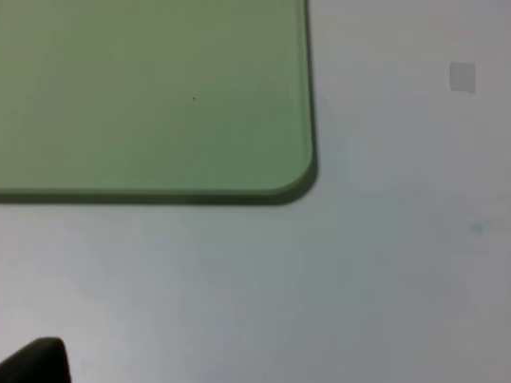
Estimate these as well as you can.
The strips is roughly two centimetres across.
